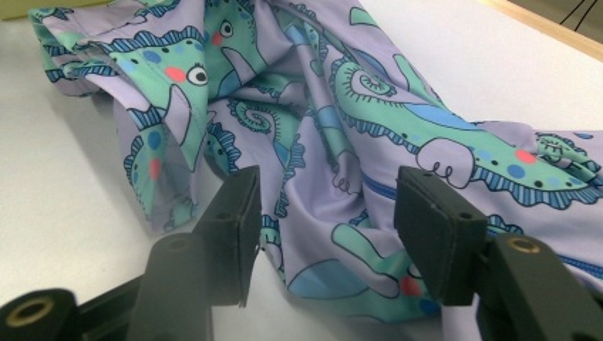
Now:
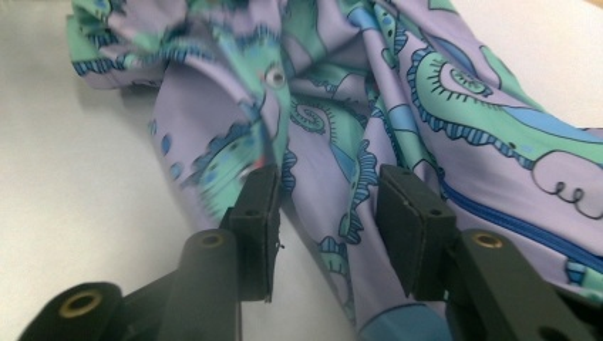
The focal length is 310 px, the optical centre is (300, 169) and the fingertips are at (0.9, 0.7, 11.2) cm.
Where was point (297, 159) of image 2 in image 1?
[241, 154]
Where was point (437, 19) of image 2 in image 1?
[357, 33]
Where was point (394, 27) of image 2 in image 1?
[318, 42]
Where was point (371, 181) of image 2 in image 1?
[298, 164]
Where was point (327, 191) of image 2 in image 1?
[266, 178]
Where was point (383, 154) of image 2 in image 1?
[312, 145]
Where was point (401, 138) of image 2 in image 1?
[328, 133]
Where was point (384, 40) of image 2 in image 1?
[313, 53]
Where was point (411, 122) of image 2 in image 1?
[336, 121]
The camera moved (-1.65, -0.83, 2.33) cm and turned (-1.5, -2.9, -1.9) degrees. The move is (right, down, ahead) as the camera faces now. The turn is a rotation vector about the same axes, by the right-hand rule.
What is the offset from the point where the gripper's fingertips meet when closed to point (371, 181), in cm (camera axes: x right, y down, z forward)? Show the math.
In image 1: (298, 164)
Lens distortion: small
With the camera's turn undone = (298, 164) rotated by (1.5, 2.9, 1.9) degrees = (314, 156)
Shift in x = 314 - 371 = -57 px
Pixels from centre = 314 - 300 = 14 px
Depth = (focal length × move right - pixels from centre × move ahead) / shift = (310 × (-1.65) - 14 × 2.33) / (-57) = (-511.5 - 32.62) / (-57) = -544.12 / (-57) = 9.5 cm
Right of the camera = (x - centre x) × depth / focal length = (371 - 300) × 9.5 / 310 = 2.2 cm
Down from the camera = (y - centre y) × depth / focal length = (181 - 169) × 9.5 / 310 = 0.4 cm
From the fingertips = (right, down, depth) - fingertips = (2.2, 0.4, 9.5) - (0.9, 0.7, 11.2) = (1.3, -0.3, -1.7) cm
Would closing now pinch that exact spot? yes
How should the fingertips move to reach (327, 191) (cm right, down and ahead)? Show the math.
In image 1: (266, 178)
Lens distortion: small
With the camera's turn undone = (266, 178) rotated by (1.5, 2.9, 1.9) degrees = (282, 169)
Shift in x = 282 - 327 = -45 px
Pixels from centre = 282 - 300 = -18 px
Depth = (focal length × move right - pixels from centre × move ahead) / shift = (310 × (-1.65) - (-18) × 2.33) / (-45) = (-511.5 - (-41.94)) / (-45) = -469.56 / (-45) = 10.4 cm
Right of the camera = (x - centre x) × depth / focal length = (327 - 300) × 10.4 / 310 = 0.9 cm
Down from the camera = (y - centre y) × depth / focal length = (191 - 169) × 10.4 / 310 = 0.7 cm
From the fingertips = (right, down, depth) - fingertips = (0.9, 0.7, 10.4) - (0.9, 0.7, 11.2) = (0.0, 0.0, -0.8) cm
Would closing now pinch that exact spot? yes
